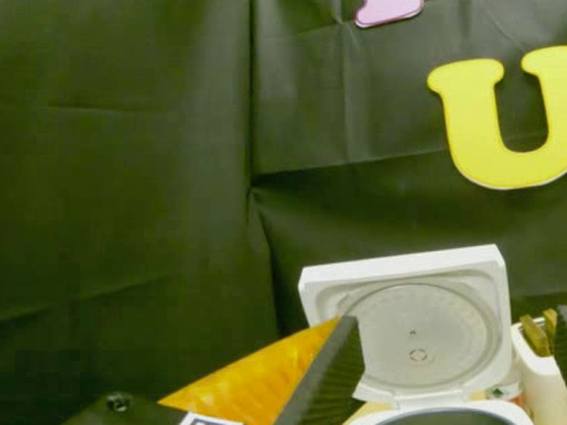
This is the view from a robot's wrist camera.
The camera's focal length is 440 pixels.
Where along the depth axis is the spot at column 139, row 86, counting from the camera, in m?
Its depth is about 0.938 metres.
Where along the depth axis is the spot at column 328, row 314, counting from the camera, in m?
Its depth is about 0.555 metres.
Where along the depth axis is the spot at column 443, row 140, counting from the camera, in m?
Its depth is about 0.927 metres.
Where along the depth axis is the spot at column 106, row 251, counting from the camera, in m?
Its depth is about 0.867 metres.
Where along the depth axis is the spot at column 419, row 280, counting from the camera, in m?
Its depth is about 0.503 metres.
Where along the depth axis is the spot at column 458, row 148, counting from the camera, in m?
Its depth is about 0.904 metres.
